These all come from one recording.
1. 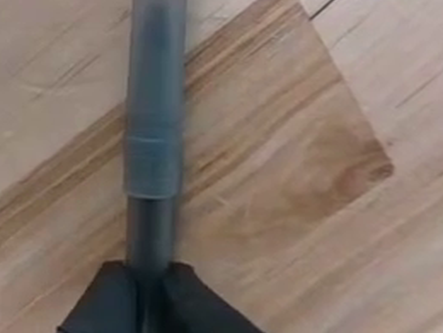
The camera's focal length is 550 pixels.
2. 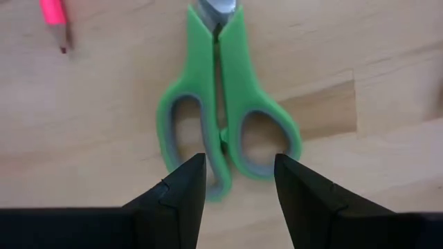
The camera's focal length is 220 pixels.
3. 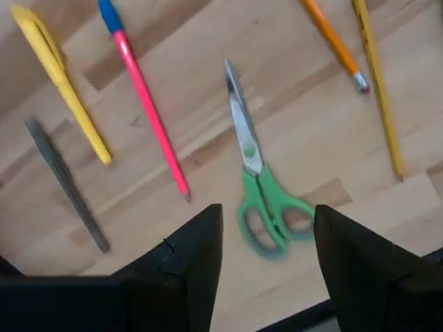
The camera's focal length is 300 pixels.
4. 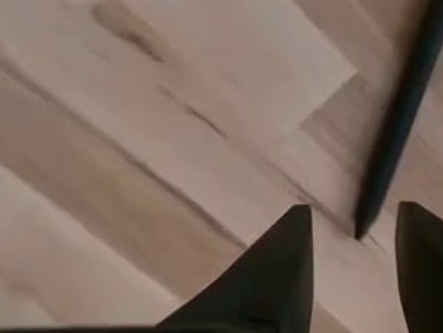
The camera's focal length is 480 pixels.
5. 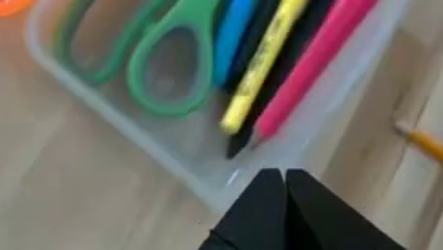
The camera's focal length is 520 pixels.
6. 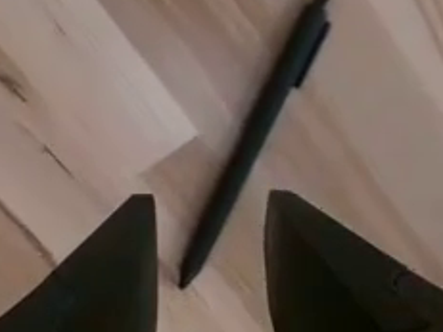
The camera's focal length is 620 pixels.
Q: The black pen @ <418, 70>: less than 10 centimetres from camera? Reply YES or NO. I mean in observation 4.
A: NO
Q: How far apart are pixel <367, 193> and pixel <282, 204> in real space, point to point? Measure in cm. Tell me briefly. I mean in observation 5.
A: Best guess: 23 centimetres.
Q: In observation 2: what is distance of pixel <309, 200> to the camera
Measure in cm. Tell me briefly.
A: Roughly 7 centimetres.
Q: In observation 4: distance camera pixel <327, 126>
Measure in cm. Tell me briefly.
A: The depth is 18 centimetres.
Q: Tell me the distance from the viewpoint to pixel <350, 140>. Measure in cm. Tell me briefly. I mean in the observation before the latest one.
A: 30 centimetres or so.
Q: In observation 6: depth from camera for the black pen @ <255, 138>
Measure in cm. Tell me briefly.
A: It's about 26 centimetres away.
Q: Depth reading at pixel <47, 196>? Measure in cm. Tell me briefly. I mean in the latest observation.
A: About 27 centimetres.
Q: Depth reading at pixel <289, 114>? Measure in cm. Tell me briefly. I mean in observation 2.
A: Maybe 13 centimetres.
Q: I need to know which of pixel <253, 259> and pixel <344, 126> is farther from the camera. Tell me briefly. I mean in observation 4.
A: The more distant is pixel <344, 126>.
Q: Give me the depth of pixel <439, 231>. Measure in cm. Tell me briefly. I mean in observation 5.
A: 32 centimetres or so.
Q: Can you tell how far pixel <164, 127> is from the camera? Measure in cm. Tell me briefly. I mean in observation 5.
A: I'd say 26 centimetres.
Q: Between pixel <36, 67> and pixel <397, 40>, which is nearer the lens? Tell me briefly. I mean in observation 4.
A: Closer: pixel <397, 40>
